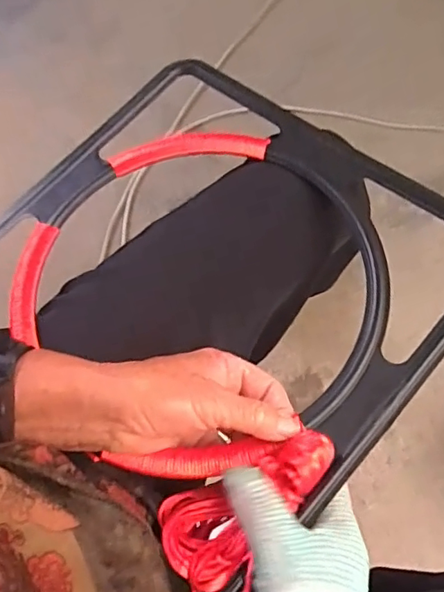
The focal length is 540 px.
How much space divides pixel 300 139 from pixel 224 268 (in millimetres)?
128

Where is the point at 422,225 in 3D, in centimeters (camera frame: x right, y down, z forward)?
(36.9, -12.8, 101.3)

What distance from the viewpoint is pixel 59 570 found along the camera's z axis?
0.242 meters

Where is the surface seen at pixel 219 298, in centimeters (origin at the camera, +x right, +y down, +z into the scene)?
(-0.2, 0.2, 42.0)

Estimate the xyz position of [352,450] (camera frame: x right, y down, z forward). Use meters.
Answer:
(0.081, 0.095, 0.328)

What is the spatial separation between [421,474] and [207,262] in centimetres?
58.5

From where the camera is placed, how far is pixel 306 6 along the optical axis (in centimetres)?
149.4

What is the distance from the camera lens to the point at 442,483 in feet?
2.669

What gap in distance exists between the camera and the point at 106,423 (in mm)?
313

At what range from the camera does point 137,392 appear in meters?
0.308

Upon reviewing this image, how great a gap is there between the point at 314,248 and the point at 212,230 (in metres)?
0.080

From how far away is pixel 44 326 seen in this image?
40.6 centimetres

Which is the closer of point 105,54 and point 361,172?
point 361,172

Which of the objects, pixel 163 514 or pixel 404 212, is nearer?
pixel 163 514

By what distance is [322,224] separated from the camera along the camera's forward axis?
1.337ft

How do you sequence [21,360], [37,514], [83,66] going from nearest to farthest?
[37,514] → [21,360] → [83,66]

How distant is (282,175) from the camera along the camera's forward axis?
430mm

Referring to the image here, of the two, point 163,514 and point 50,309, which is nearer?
point 163,514

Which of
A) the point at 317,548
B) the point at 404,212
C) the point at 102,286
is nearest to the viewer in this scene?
the point at 317,548

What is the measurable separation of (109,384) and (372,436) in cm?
16.5

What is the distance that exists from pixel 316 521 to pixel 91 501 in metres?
0.130

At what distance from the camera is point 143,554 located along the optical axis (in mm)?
252

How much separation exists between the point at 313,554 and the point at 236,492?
0.172 ft
